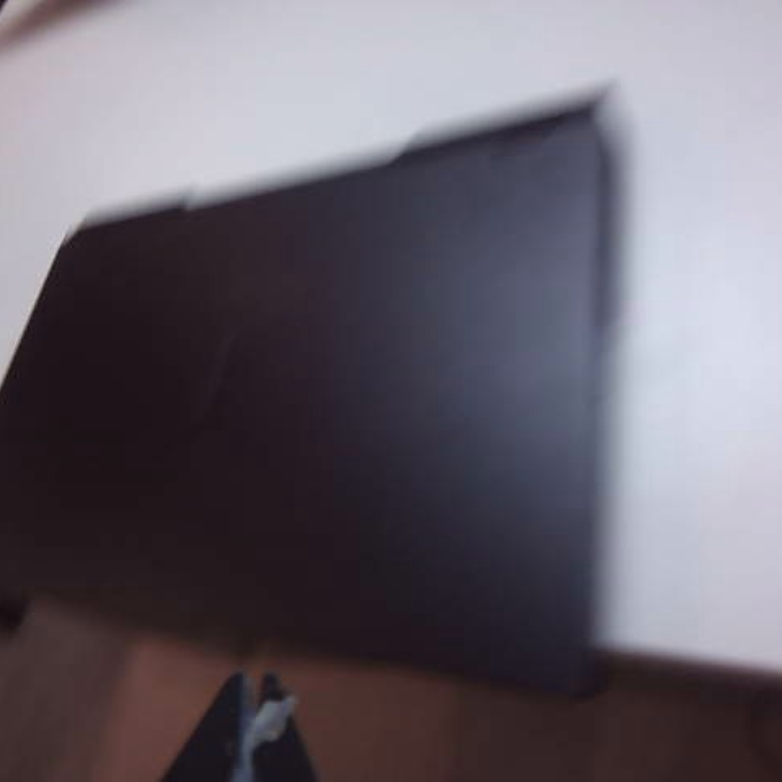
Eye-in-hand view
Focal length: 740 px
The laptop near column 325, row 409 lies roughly 9.2in from the fingertips.
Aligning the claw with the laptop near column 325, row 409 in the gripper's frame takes 0.3in to the right and 3.8in down.
